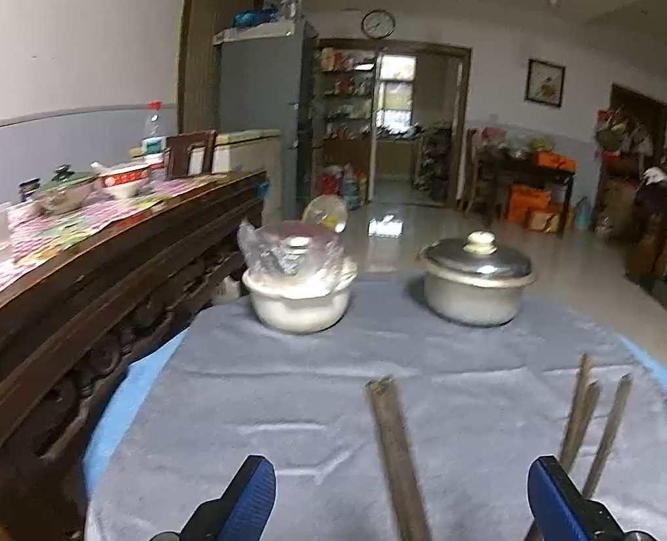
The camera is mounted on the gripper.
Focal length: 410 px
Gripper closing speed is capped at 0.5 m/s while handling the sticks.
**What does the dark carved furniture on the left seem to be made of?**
Wood

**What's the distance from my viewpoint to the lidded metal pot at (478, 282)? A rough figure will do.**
Looks like 62 cm.

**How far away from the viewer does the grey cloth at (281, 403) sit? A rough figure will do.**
The depth is 48 cm.

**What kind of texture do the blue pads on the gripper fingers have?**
Fine ridges

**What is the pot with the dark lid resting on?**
A table covered with grey cloth

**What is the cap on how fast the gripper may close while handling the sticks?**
0.5 m/s

